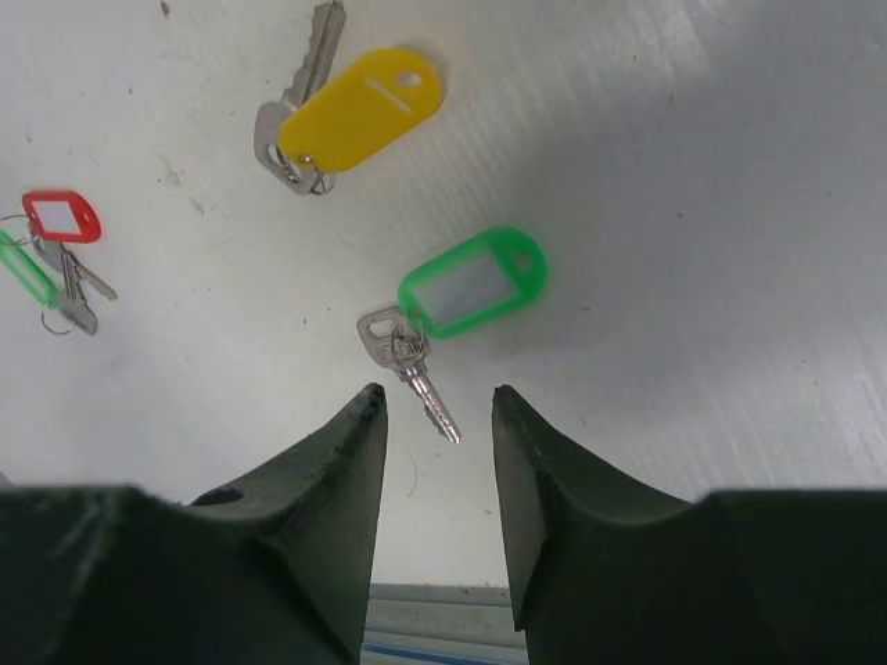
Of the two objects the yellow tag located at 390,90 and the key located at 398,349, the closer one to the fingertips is the key.
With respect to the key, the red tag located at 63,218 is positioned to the left in the frame.
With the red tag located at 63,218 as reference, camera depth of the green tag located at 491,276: closer.
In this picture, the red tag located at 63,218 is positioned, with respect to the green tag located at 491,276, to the left.
